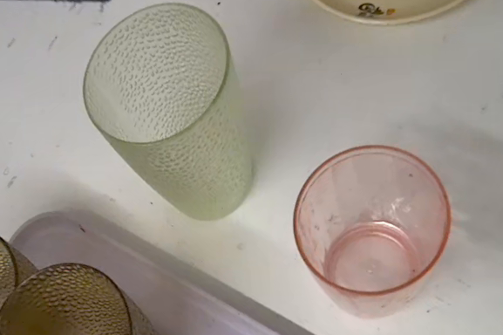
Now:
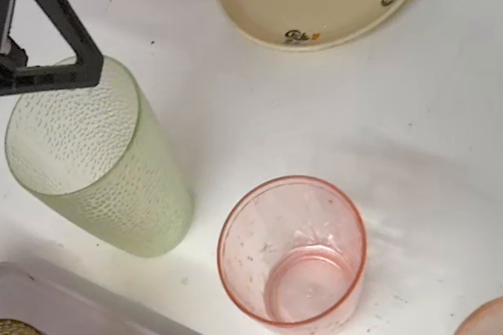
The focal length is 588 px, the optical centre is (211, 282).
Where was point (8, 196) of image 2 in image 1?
[60, 146]
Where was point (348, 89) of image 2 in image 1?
[420, 68]
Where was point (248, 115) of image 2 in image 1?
[315, 86]
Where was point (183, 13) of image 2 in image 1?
out of view
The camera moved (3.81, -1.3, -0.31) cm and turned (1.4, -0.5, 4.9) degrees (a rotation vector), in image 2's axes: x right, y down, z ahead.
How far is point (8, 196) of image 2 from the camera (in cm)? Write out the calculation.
Same point in image 1: (60, 146)
Lens distortion: small, but non-square pixels can throw off triangulation
Depth ≈ 45.2 cm
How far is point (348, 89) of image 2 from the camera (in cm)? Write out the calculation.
Same point in image 1: (420, 68)
Lens distortion: small, but non-square pixels can throw off triangulation
Depth ≈ 39.2 cm
